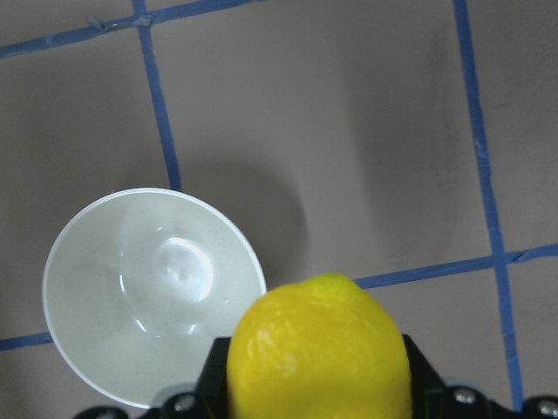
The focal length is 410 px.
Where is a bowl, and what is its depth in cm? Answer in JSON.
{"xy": [152, 275], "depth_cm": 33.9}
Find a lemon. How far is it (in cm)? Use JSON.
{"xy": [316, 351], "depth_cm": 12.0}
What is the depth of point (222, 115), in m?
0.324
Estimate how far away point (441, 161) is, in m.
0.320
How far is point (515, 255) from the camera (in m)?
0.325
